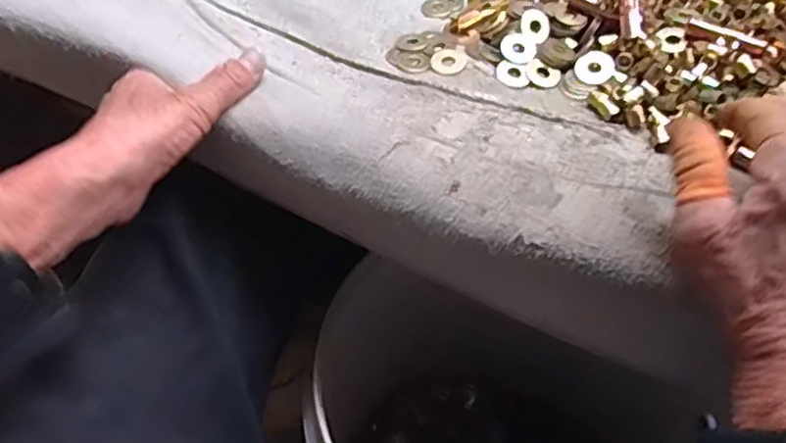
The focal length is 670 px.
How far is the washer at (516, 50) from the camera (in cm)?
41.3
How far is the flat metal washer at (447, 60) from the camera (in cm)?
41.3
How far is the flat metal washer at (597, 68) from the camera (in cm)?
40.0
